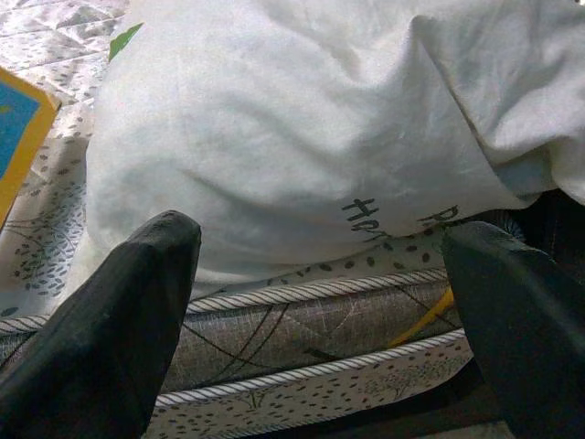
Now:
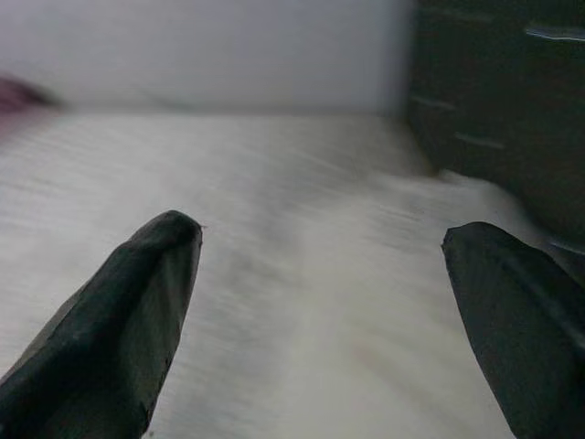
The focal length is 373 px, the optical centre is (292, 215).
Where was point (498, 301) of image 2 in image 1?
on the gripper
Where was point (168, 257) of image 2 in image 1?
on the gripper
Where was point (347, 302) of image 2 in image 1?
out of view
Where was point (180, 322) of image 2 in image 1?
on the gripper
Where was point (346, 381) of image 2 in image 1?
out of view
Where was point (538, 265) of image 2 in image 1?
on the gripper
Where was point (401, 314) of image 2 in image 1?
out of view
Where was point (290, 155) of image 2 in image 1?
out of view
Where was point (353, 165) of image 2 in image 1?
out of view
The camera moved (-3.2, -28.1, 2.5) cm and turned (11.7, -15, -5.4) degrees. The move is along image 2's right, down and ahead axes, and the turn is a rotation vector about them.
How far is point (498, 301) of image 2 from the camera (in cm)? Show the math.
In image 1: it moves with the camera, so can't triangulate
Depth: about 7.7 cm
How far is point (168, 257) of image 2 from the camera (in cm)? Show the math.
In image 1: it moves with the camera, so can't triangulate
Depth: about 7.6 cm
